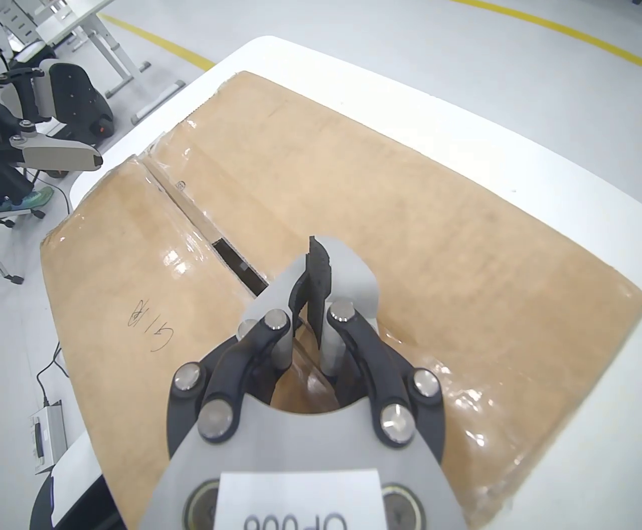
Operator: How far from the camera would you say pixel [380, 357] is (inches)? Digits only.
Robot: 2.7
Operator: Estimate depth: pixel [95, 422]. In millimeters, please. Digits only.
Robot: 117
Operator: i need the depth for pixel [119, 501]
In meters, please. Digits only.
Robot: 0.100
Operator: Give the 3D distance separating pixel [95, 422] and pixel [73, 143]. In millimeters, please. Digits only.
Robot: 190
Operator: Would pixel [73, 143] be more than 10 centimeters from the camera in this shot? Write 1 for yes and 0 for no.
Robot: 1
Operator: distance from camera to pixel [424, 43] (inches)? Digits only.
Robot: 52.3
